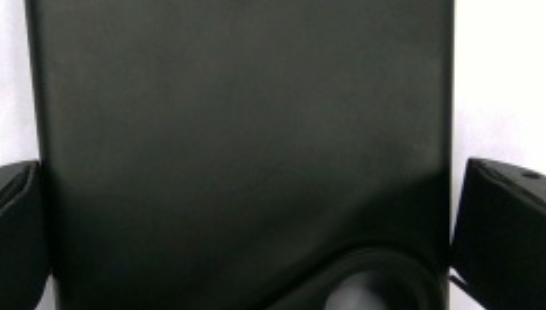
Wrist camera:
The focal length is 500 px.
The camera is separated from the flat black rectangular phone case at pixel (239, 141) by 85 millimetres.
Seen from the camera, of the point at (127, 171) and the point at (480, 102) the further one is the point at (480, 102).
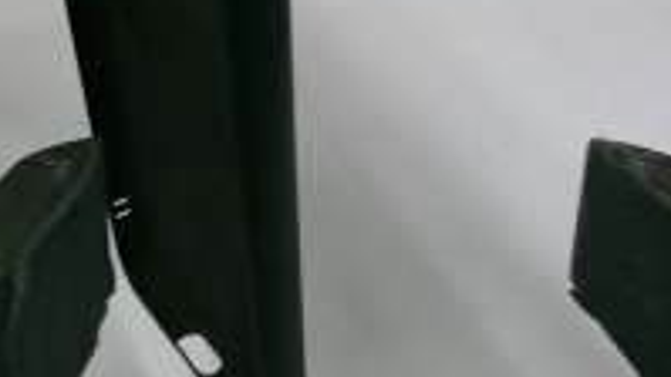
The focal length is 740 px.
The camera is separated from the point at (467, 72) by 305 millimetres.
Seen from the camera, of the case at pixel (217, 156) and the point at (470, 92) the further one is the point at (470, 92).
